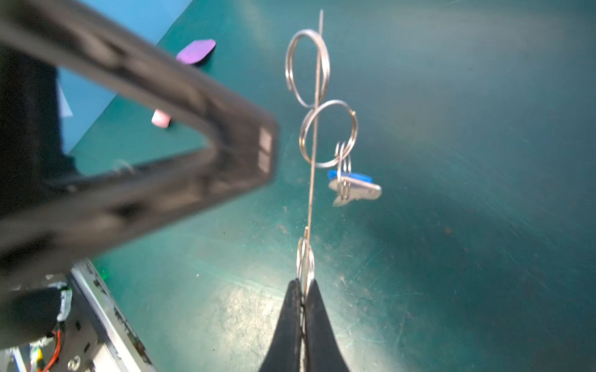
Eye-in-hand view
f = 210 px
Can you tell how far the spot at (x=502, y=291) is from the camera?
0.181m
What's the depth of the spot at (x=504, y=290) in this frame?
0.181m
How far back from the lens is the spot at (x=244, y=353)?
0.219m
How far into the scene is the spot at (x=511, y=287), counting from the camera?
0.180m
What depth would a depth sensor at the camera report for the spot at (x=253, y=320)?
0.228m
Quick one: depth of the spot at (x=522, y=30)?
0.259m
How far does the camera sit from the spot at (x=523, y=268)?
0.182m
